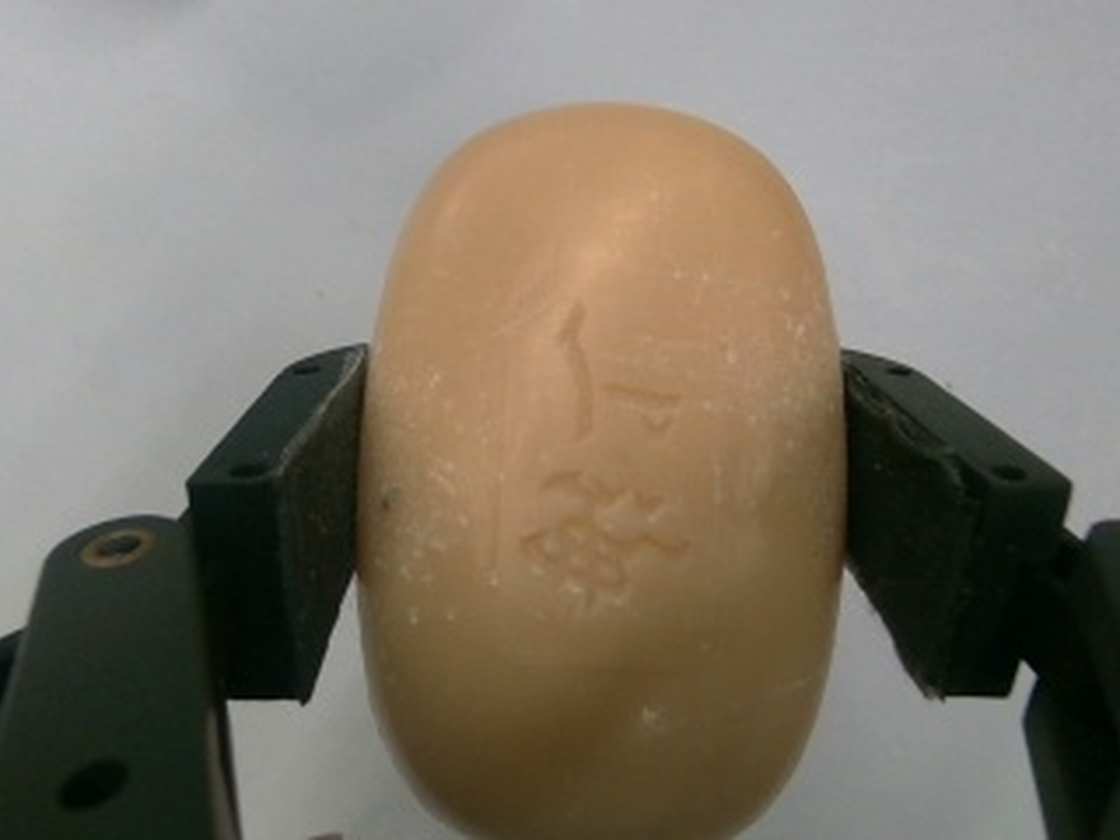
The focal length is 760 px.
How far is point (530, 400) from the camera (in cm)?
7.6
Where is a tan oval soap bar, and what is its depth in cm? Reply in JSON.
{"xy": [603, 428], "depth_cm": 7.5}
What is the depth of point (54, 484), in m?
0.17
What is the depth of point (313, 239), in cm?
18.2
